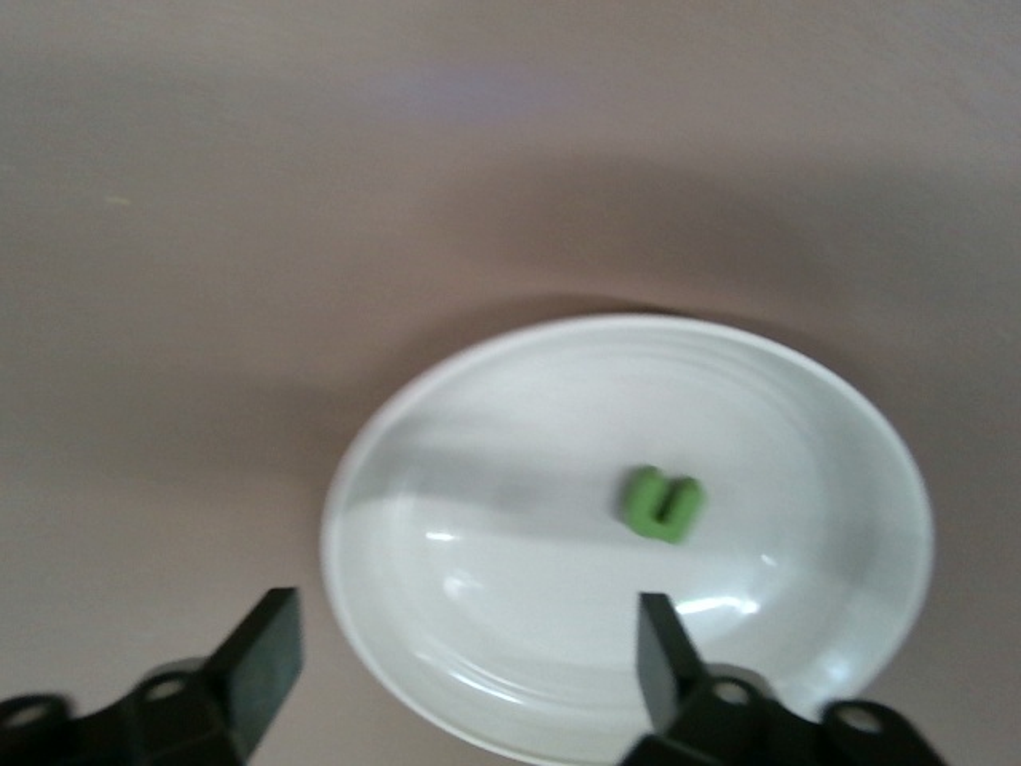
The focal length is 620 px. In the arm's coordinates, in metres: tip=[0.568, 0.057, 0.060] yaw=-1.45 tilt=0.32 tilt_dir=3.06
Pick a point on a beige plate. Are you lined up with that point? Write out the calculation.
Beige plate: at (463, 525)
Going straight down, the gripper lands at: (492, 486)
Error right in the image ≈ -0.011 m
Error up in the image ≈ -0.018 m
Image right, in the arm's axes = (cos(yaw), sin(yaw)) = (cos(-1.45), sin(-1.45)) = (0.121, -0.993)
Image up, in the arm's axes = (-sin(yaw), cos(yaw)) = (0.993, 0.121)
Move = error right * image right + error up * image up = -0.011 * (0.121, -0.993) + (-0.018) * (0.993, 0.121) = (-0.019, 0.009) m
Target = tip + move = (0.568, 0.057) + (-0.019, 0.009) = (0.549, 0.066) m
Distance to move = sqrt((-0.019)^2 + 0.009^2) = 0.021 m
Lined up (within 0.02 m)? 0.021 >= 0.02, so no
